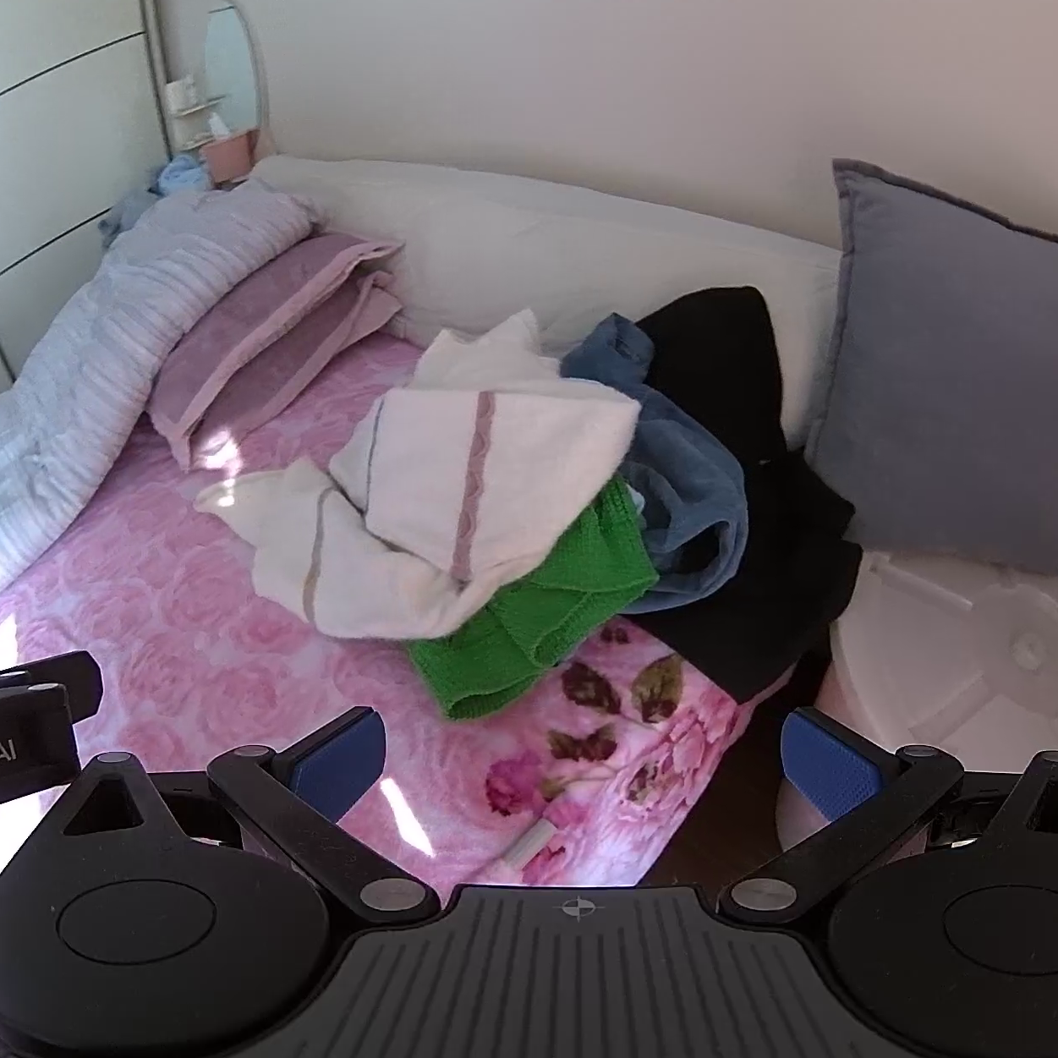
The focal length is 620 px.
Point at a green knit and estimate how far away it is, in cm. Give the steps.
Position in the image: (546, 627)
Endpoints: (433, 693), (639, 528)
Apparent span = sqrt((639 - 433)**2 + (693 - 528)**2) = 264 px
Real span ~ 23.8 cm
Depth = focal length * real span / apparent span = 620 * 23.8 / 264 = 55.9 cm
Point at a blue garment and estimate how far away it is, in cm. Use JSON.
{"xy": [690, 501], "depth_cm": 51.4}
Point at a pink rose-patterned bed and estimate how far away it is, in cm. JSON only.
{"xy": [157, 636], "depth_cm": 61.5}
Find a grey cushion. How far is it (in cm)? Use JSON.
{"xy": [986, 382], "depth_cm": 51.0}
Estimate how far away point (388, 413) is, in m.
0.58
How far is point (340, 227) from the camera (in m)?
0.97
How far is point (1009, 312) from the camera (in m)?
0.47
